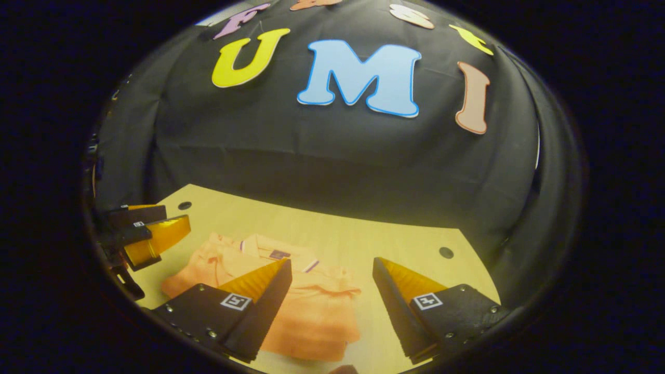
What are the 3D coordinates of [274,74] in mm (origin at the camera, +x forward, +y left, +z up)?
(366, 180, 406)

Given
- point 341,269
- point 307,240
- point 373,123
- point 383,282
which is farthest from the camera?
point 373,123

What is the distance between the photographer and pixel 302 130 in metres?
0.434

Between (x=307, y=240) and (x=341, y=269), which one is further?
(x=307, y=240)

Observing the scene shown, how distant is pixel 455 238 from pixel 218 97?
964 millimetres

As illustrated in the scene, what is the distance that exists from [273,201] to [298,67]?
0.492m

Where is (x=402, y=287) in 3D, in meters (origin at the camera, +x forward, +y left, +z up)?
(0.089, -0.047, -0.075)

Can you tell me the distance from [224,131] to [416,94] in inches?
24.12

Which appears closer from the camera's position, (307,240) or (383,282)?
(383,282)

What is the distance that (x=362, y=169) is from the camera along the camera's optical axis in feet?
1.506

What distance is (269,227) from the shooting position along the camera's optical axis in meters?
0.391

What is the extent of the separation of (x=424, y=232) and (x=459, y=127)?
38.8 cm

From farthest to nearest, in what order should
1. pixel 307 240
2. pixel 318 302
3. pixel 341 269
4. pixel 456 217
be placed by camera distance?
pixel 456 217
pixel 307 240
pixel 341 269
pixel 318 302

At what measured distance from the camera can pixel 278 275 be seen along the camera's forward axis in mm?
112

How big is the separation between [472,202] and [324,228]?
527mm

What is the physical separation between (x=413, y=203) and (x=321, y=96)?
452 millimetres

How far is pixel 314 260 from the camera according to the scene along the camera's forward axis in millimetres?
312

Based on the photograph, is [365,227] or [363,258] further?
[365,227]

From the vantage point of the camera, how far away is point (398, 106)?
0.380 metres

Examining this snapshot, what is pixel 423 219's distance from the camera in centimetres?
49.2

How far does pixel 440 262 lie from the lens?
1.045 feet

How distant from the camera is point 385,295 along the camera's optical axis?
99 millimetres

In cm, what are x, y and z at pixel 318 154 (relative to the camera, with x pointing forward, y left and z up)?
(45.4, 4.1, 11.8)
